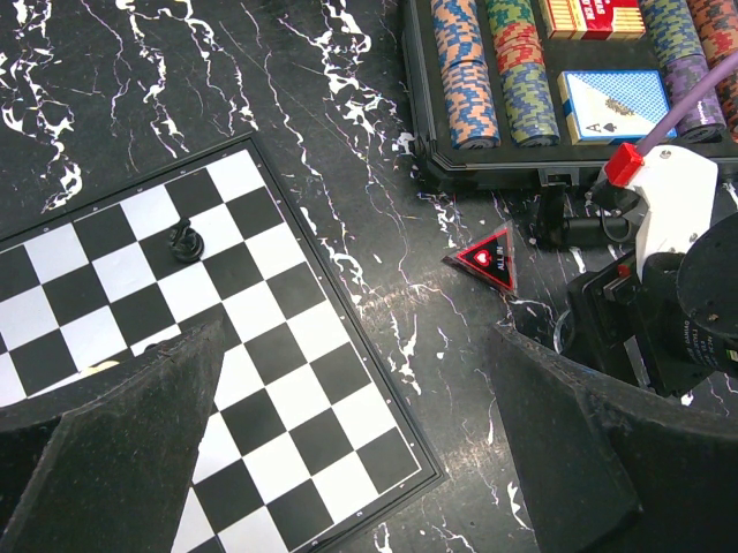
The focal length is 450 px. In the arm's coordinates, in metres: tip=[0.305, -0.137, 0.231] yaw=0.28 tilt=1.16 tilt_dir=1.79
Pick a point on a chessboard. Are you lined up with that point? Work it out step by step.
Chessboard: pixel (314, 448)
Spot straight below the gripper: (322, 378)
Offset right in the image ≈ -0.005 m
Offset up in the image ≈ -0.050 m
Image right, in the arm's axes = (cos(yaw), sin(yaw)) = (cos(0.28), sin(0.28)) = (0.961, 0.276)
Image up, in the arm's axes = (-sin(yaw), cos(yaw)) = (-0.276, 0.961)
Move = offset right * image right + offset up * image up = -0.005 * (0.961, 0.276) + (-0.050) * (-0.276, 0.961) = (0.009, -0.049) m
Goal = tip + move = (0.305, -0.137) + (0.009, -0.049) = (0.314, -0.186) m
Distance to move = sqrt(0.009^2 + (-0.049)^2) = 0.050 m
Lined up (within 0.02 m)? 0.050 >= 0.02, so no
